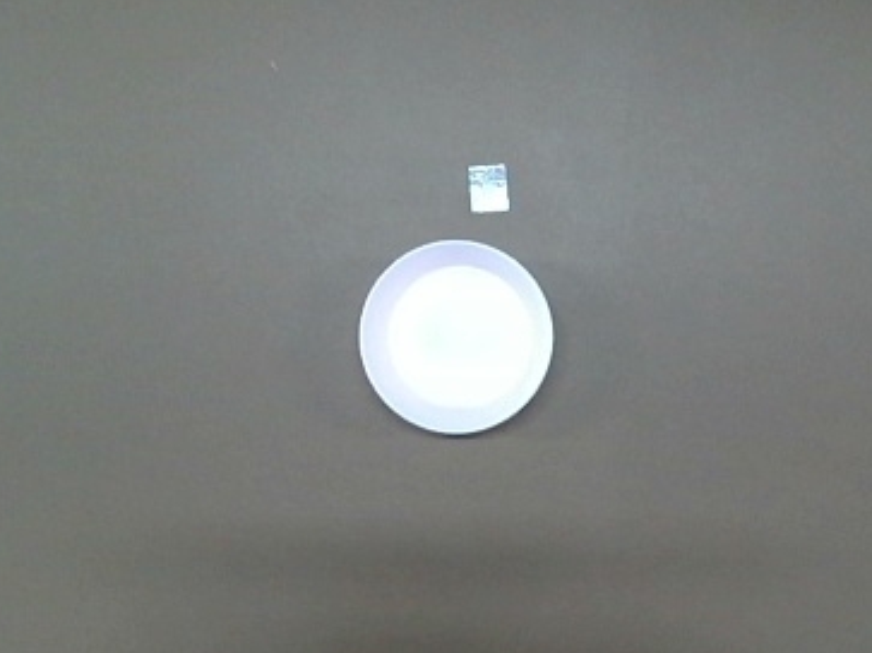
Estimate depth: the white bowl @ <455, 315>. Around 24.2 inches.
Estimate depth: the small white tag @ <486, 181>. Around 24.1 inches.
Would the white bowl @ <455, 315> make it through a 2.3 inches-wide passage? No.
